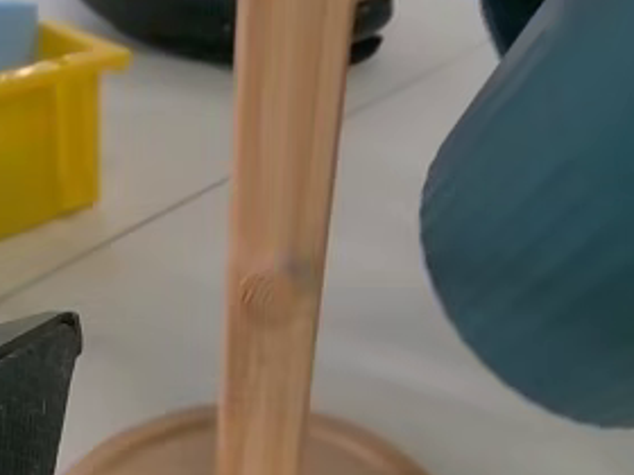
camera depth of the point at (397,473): 11 in
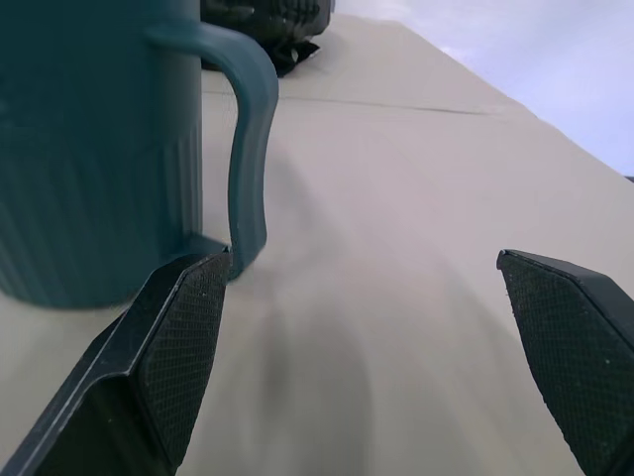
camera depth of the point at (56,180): 4 in
